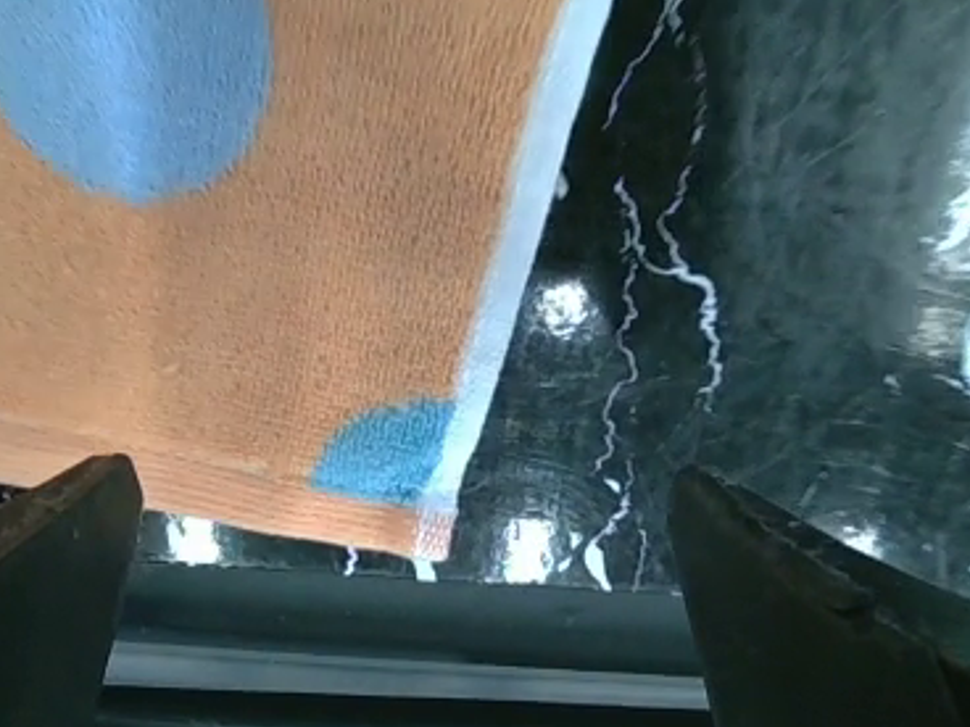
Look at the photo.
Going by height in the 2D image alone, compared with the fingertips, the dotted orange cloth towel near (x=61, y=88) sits higher.
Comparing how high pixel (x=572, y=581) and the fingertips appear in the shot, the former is lower.
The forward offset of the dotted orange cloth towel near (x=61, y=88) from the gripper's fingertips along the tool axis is 44 millimeters.
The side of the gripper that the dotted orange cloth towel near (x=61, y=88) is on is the left.
